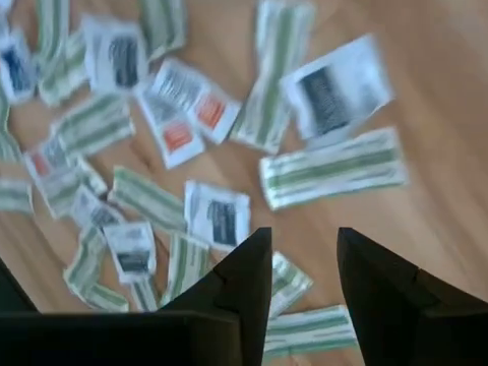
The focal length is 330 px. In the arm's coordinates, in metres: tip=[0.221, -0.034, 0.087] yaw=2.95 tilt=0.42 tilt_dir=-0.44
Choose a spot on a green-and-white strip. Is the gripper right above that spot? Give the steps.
Green-and-white strip: at (356, 166)
Going straight down, the gripper lands at: (363, 174)
Gap right in the image ≈ -0.004 m
Gap up in the image ≈ 0.004 m
Image right, in the arm's axes = (cos(yaw), sin(yaw)) = (cos(2.95), sin(2.95)) = (-0.982, 0.190)
Image up, in the arm's axes = (-sin(yaw), cos(yaw)) = (-0.190, -0.982)
Move = gap right · image right + gap up · image up = -0.004 · (-0.982, 0.190) + 0.004 · (-0.190, -0.982) = (0.003, -0.005) m
New position = tip + move = (0.221, -0.034) + (0.003, -0.005) = (0.224, -0.039) m
Length of the move = √(0.003² + (-0.005)²) = 0.006 m
Lined up (within 0.02 m)? 0.006 < 0.02, so yes
